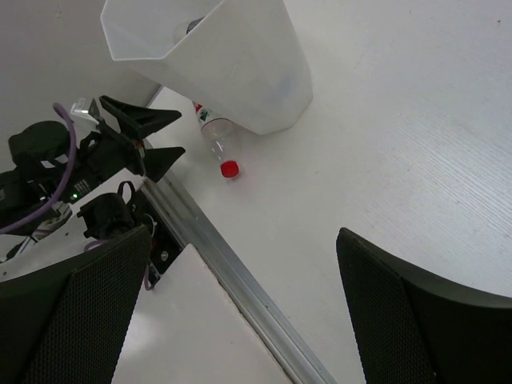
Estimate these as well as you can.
<question>How far from the tips of my gripper is the bottle at column 219, row 135?</question>
<answer>0.448 metres.</answer>
